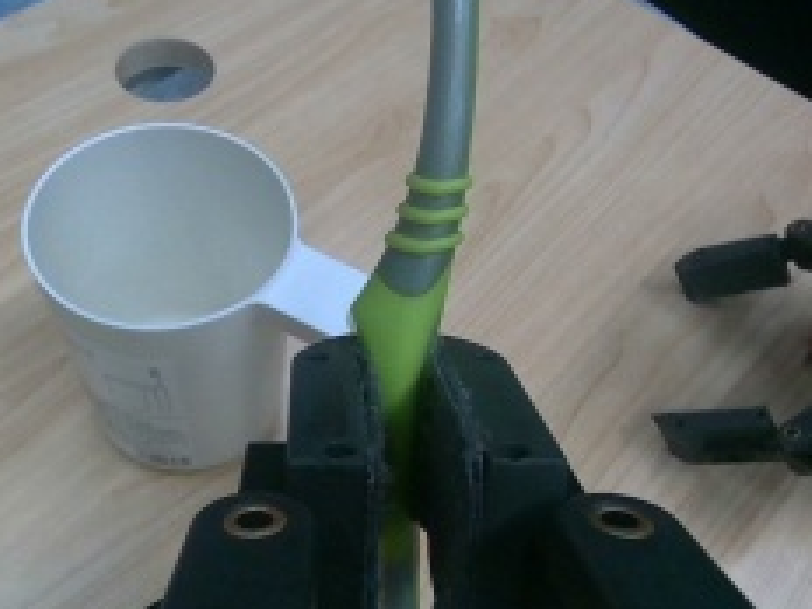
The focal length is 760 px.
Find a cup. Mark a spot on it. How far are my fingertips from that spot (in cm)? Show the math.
Where the fingertips would meet: pixel (386, 429), depth ≈ 11.4 cm
Cup: pixel (180, 274), depth ≈ 27.4 cm
Ahead = object depth - fingertip depth = 27.4 - 11.4 = 16.0 cm
Right of the fingertips ≈ -6.1 cm
Down from the fingertips ≈ -4.5 cm
Straight-line distance = √(ahead² + right² + down²) = √(16.0² + (-6.1)² + (-4.5)²) = 17.7 cm
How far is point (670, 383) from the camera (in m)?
0.315
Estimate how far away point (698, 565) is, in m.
0.066
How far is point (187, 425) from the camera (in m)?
0.238
